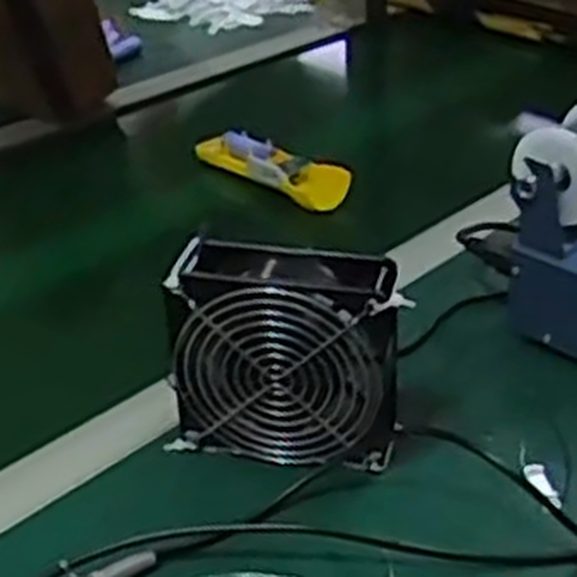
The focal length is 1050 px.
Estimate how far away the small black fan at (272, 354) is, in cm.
59.0
